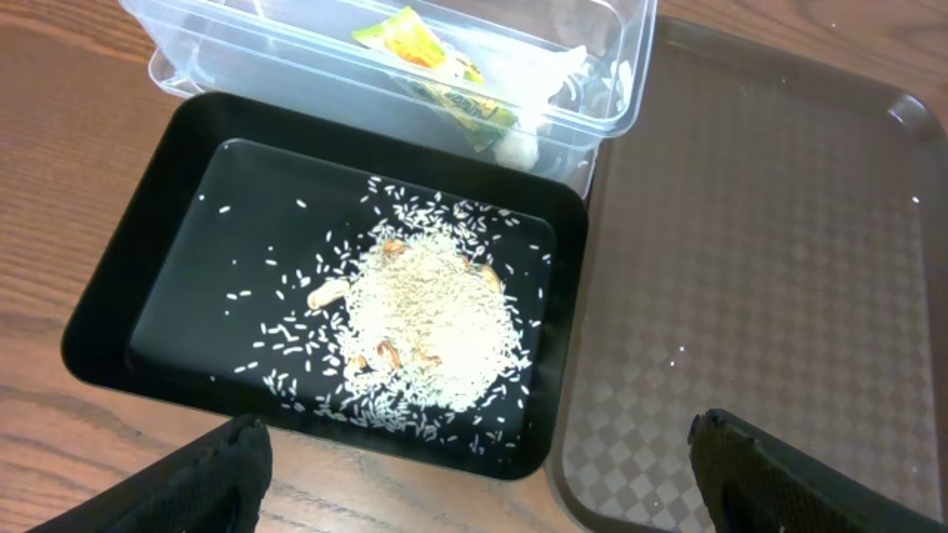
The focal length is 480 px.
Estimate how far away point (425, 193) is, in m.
0.35
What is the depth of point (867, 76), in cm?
42.5
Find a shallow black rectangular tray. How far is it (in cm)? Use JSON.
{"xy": [218, 123], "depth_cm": 32.2}
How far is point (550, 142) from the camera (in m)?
0.29
